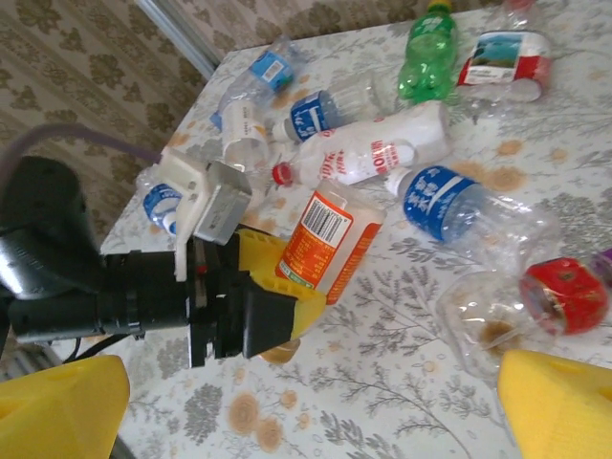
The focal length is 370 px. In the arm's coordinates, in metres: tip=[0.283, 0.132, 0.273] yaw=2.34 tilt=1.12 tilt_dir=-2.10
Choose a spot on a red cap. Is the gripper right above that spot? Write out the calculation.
Red cap: at (282, 174)
Going straight down, the gripper lands at: (481, 445)
Gap right in the image ~ -0.167 m
Gap up in the image ~ 0.333 m
Image right, in the arm's axes = (cos(yaw), sin(yaw)) = (cos(2.34), sin(2.34)) = (-0.696, 0.718)
Image up, in the arm's axes = (-sin(yaw), cos(yaw)) = (-0.718, -0.696)
Move = gap right * image right + gap up * image up = -0.167 * (-0.696, 0.718) + 0.333 * (-0.718, -0.696) = (-0.123, -0.352) m
Goal = tip + move = (0.283, 0.132) + (-0.123, -0.352) = (0.160, -0.220) m
Length of the move = sqrt((-0.123)**2 + (-0.352)**2) = 0.373 m
Lined up (within 0.02 m)? 0.373 >= 0.02, so no
